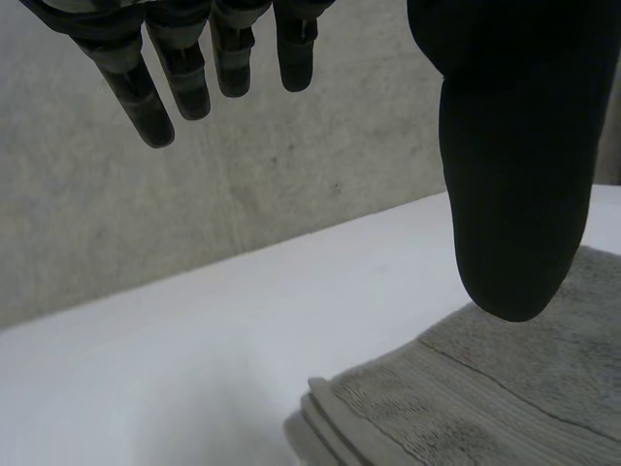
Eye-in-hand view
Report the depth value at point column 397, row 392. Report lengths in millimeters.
285mm
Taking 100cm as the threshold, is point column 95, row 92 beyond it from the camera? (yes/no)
no
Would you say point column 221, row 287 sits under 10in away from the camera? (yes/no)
no
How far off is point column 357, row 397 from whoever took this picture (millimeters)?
288mm
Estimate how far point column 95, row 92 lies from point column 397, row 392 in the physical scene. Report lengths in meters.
0.566m
